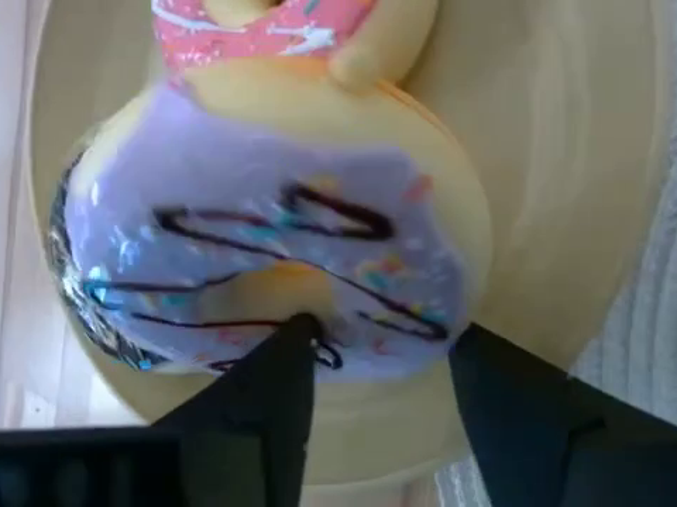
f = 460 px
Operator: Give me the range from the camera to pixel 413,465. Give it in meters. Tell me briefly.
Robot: The z-distance from the camera to pixel 413,465 is 0.105 metres.
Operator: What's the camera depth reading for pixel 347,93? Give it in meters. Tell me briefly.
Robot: From the viewpoint of this photo, pixel 347,93 is 0.080 metres away.
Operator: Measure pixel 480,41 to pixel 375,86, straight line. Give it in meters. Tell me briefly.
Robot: From pixel 480,41 to pixel 375,86 it is 0.050 metres.
